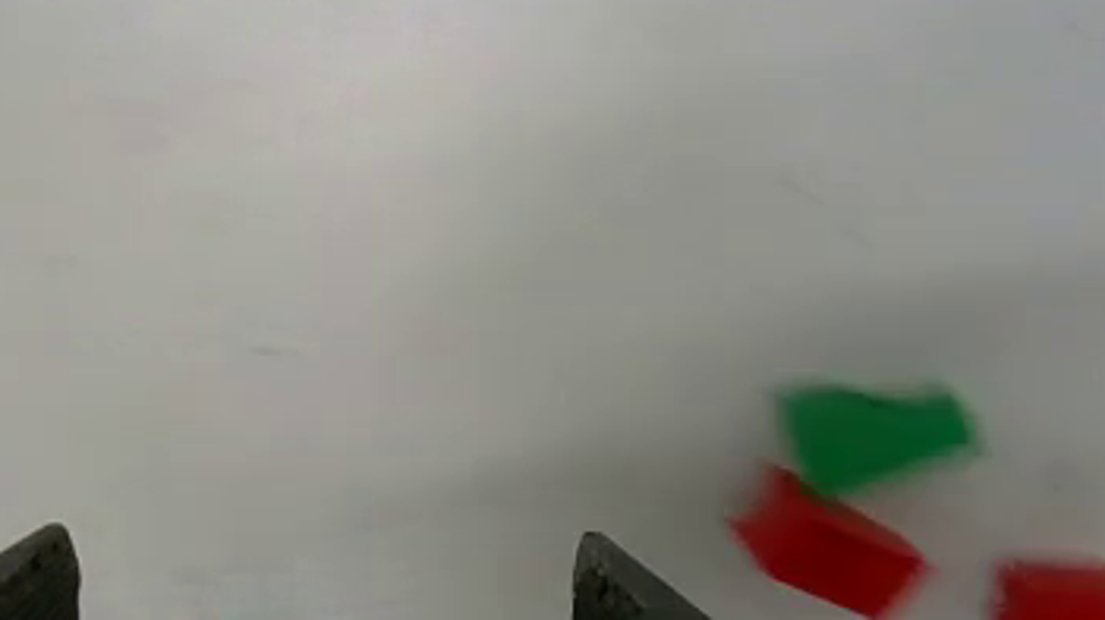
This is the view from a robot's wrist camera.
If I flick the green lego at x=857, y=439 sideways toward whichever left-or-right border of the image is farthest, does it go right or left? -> left
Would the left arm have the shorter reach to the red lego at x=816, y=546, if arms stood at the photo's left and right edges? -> no
